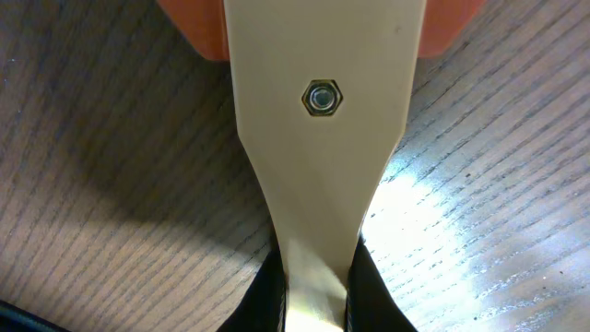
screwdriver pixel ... Not found.
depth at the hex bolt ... 0.063 metres.
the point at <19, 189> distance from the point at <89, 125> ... 0.034 metres.
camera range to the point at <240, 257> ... 0.098 metres.
